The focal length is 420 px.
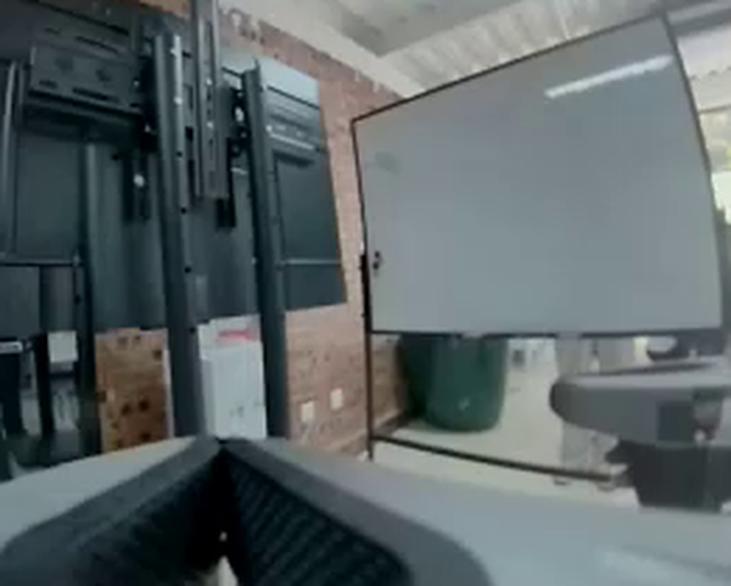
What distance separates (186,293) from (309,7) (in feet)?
8.505

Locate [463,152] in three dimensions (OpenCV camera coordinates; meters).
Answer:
(0.356, -0.473, 1.495)

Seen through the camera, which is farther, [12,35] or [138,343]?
[138,343]

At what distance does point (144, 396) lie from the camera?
1298 millimetres

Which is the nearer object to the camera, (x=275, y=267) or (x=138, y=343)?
(x=275, y=267)

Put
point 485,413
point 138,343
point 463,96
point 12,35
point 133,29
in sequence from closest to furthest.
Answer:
point 12,35 → point 133,29 → point 138,343 → point 463,96 → point 485,413

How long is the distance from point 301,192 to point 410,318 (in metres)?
0.780

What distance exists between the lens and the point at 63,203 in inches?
19.46

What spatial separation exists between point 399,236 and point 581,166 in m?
0.663

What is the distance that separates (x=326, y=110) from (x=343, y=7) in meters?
0.926

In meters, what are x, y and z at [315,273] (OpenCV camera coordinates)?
(-0.119, -0.046, 1.036)

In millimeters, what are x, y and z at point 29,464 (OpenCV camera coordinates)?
(-642, 384, 655)

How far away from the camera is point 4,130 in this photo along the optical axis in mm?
412

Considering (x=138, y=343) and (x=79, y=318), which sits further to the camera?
(x=138, y=343)

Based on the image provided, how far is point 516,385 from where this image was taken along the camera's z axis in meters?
3.099

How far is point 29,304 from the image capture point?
1.410 feet

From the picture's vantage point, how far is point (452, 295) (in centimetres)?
156.5

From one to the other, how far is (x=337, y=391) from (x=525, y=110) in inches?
64.99

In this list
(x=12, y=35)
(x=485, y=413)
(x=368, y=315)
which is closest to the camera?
(x=12, y=35)

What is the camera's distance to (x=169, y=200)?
1.798 feet

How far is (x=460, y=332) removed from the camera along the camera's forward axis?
61.14 inches

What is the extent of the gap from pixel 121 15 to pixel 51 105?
31.6 cm

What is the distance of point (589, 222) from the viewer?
132.4cm
